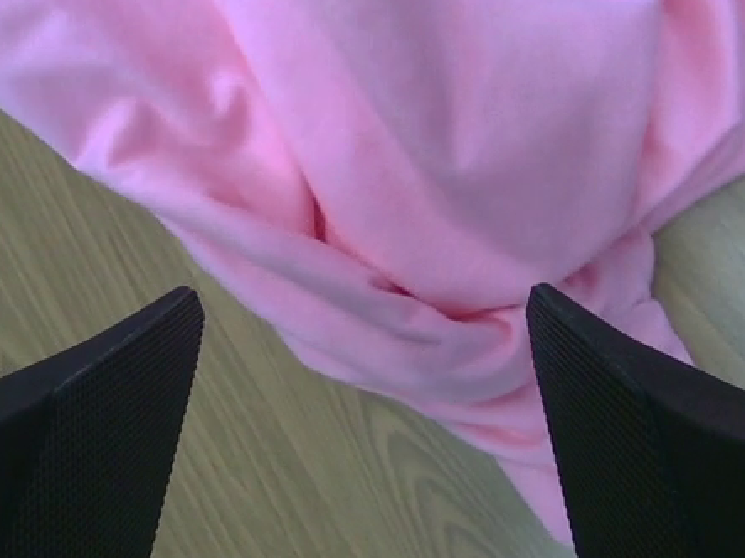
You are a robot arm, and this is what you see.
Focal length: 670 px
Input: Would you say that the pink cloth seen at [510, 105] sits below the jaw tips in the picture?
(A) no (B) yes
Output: (A) no
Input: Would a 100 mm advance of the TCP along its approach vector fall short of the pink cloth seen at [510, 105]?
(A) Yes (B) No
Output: (B) No
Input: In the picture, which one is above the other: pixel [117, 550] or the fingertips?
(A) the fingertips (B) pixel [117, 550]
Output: (A) the fingertips
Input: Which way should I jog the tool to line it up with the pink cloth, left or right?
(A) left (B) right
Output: (B) right
